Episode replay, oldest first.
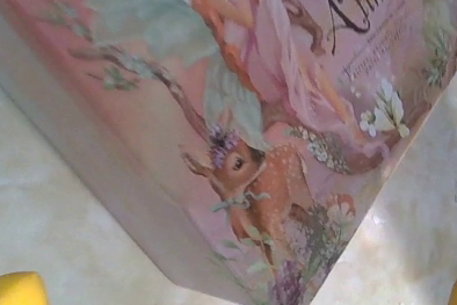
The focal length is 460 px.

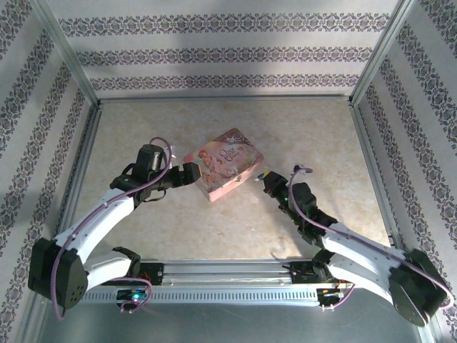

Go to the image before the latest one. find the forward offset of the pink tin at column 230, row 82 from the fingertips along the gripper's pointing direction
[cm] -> 10.0 cm ahead.
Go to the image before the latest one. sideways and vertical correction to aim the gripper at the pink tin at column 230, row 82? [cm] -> Needs 0.7 cm to the left and 1.1 cm up to point at the pink tin at column 230, row 82.
